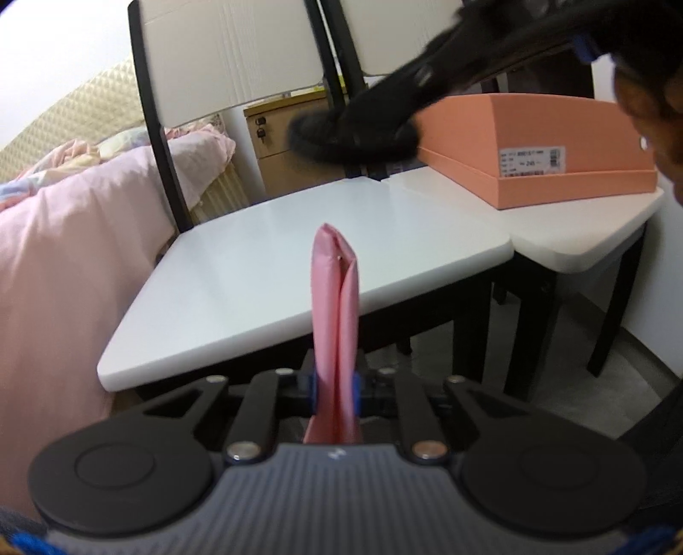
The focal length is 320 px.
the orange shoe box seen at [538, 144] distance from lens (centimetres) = 26.4
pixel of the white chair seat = [278, 265]
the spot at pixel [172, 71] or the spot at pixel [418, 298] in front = spot at pixel [418, 298]
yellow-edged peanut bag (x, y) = Can't see any yellow-edged peanut bag
